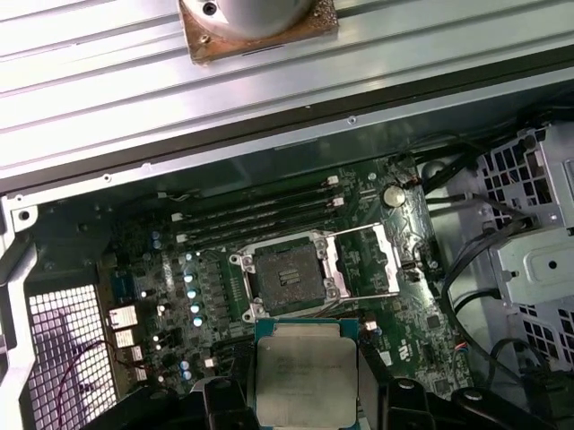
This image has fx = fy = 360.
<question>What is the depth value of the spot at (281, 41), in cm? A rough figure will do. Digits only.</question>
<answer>37</answer>
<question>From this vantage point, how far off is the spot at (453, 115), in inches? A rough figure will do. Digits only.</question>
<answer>9</answer>
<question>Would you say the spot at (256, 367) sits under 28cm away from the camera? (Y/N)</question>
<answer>Y</answer>
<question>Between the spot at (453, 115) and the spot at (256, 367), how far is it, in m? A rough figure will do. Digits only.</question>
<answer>0.19</answer>
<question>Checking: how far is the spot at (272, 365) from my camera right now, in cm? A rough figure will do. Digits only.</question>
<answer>15</answer>
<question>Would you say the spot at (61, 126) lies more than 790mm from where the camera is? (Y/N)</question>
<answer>N</answer>
